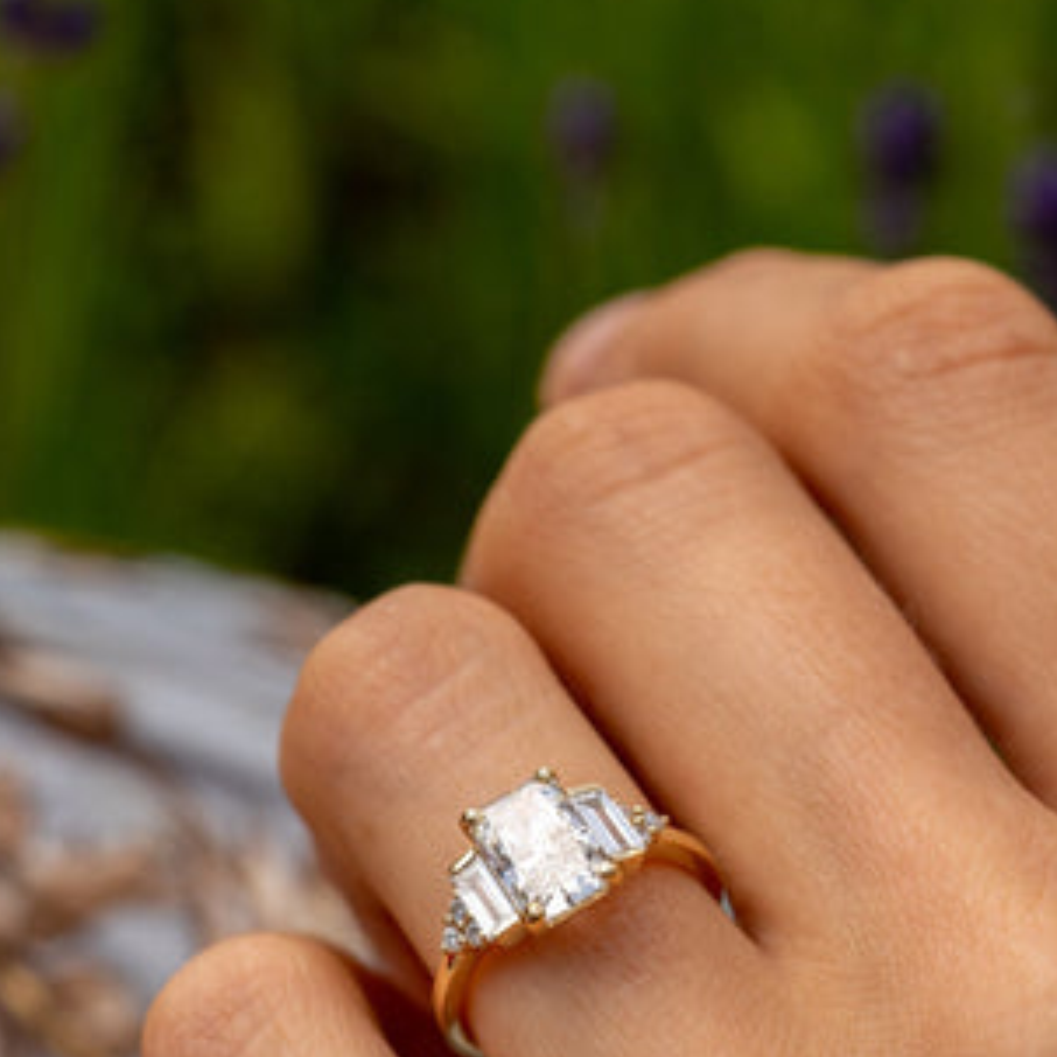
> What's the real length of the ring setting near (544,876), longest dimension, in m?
about 0.016m
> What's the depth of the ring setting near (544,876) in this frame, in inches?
about 6.9in
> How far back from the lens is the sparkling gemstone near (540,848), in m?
about 0.179m
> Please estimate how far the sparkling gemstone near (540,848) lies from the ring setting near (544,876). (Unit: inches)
about 0.1in
